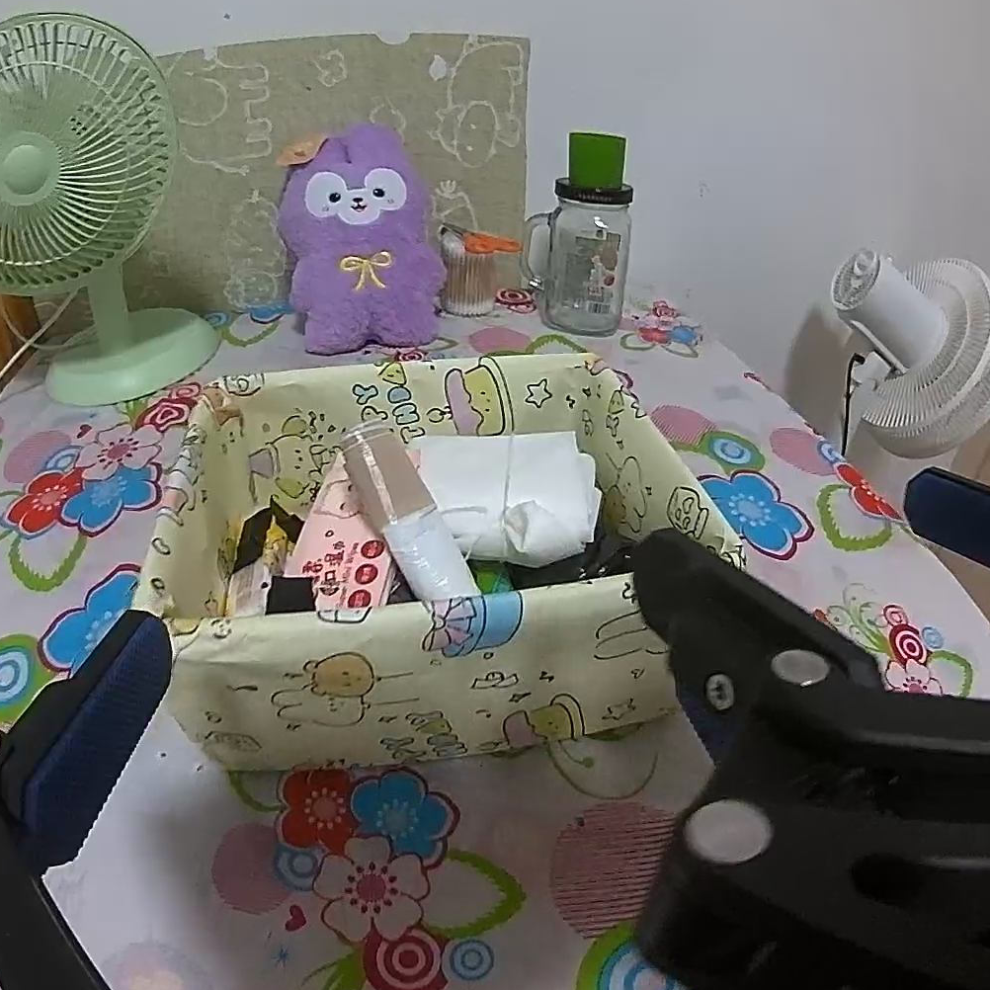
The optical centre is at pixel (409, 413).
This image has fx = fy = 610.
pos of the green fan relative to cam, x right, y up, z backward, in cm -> (-24.8, 19.5, -31.0)
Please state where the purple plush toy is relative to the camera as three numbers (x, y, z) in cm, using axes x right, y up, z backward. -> (-5.5, 20.2, -49.9)
